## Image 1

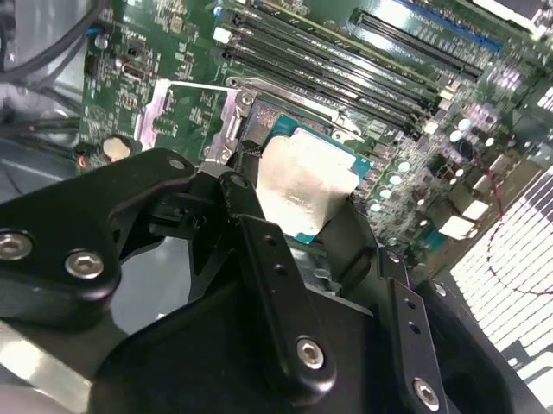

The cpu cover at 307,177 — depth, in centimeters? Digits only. 14.3
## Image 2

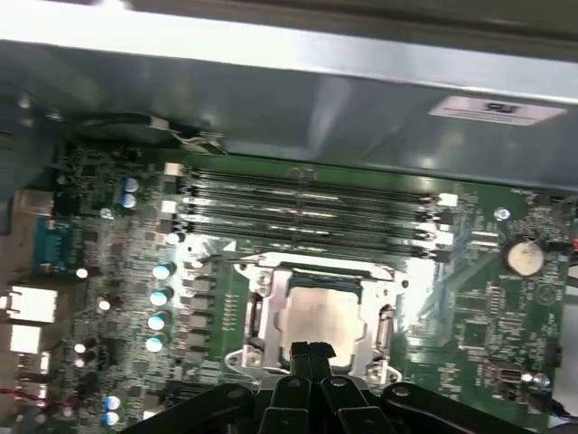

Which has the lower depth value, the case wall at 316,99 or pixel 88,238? case wall at 316,99
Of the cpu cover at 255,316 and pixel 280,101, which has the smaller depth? pixel 280,101
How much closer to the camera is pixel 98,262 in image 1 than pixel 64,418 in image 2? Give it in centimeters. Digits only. 14.7
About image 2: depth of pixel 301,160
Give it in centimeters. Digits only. 20.6
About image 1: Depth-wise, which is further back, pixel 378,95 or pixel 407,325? pixel 378,95
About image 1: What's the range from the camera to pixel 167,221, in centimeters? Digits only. 10.1
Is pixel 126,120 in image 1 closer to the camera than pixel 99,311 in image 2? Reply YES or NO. NO
